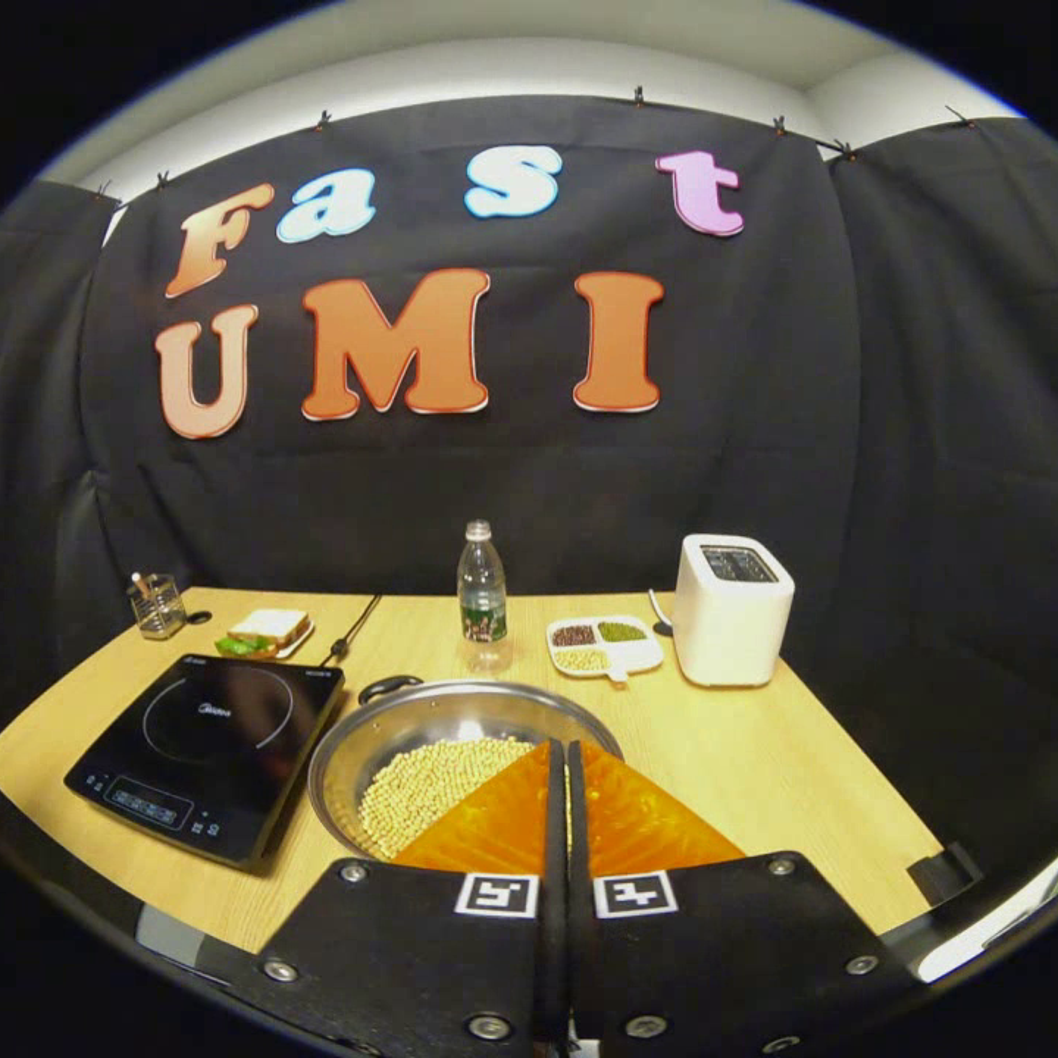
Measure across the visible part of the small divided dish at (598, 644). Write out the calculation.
Real size: about 15.3 cm
Edges: (548, 648), (660, 648)
Apparent size = 660 - 548 = 112 px
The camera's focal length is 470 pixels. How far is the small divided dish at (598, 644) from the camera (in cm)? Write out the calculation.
Depth = focal length * real size / apparent size = 470 * 15.3 / 112 = 64.2 cm
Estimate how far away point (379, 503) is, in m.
0.841
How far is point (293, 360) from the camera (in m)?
0.718
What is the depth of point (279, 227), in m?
0.609
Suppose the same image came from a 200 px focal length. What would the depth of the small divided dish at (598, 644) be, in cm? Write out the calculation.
Depth = focal length * real size / apparent size = 200 * 15.3 / 112 = 27.3 cm
